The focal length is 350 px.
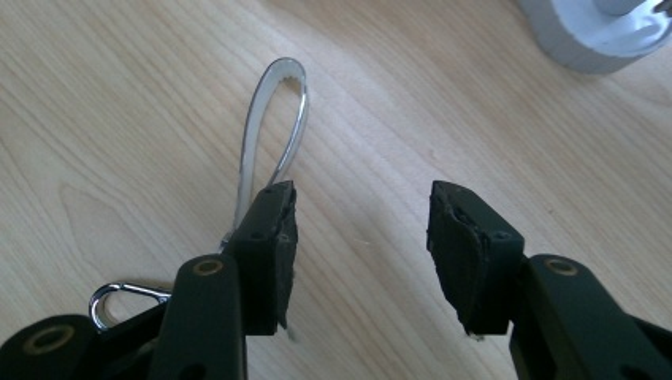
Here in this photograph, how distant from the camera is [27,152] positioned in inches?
5.69

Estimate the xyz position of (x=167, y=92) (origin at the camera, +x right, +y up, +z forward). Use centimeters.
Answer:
(-7.2, 4.2, 14.7)

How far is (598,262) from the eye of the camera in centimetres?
14.6

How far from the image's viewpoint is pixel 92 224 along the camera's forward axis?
14.3 cm

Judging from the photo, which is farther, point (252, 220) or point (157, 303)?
point (157, 303)

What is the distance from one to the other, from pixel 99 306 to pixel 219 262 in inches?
4.21

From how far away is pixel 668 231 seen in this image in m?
0.148

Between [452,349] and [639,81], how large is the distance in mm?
144

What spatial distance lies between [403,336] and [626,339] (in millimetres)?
100

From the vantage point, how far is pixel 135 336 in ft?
0.201

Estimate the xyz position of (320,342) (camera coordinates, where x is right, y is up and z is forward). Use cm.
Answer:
(-0.6, -6.3, 14.1)

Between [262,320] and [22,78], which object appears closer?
[262,320]

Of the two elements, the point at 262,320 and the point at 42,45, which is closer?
the point at 262,320

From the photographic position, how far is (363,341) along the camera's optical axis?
0.142 metres

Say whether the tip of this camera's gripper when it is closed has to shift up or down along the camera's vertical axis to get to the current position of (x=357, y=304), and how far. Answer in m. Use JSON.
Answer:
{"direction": "down", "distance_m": 0.041}

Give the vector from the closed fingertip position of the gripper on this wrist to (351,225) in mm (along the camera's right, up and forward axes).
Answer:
(-2, -9, 33)

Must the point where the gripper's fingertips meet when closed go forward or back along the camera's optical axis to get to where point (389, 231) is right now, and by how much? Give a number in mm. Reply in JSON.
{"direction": "forward", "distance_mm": 33}

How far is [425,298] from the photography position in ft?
0.472

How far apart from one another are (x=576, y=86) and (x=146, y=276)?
0.665 ft

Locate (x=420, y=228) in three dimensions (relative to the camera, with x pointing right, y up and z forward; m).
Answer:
(0.036, -0.017, 0.146)

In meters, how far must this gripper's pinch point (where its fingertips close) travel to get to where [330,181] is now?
0.037

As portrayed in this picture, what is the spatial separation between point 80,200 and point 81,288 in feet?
0.121

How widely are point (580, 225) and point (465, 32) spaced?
98 mm

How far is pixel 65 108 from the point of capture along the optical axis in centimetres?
14.6

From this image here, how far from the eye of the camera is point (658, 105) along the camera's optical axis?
15.2 centimetres
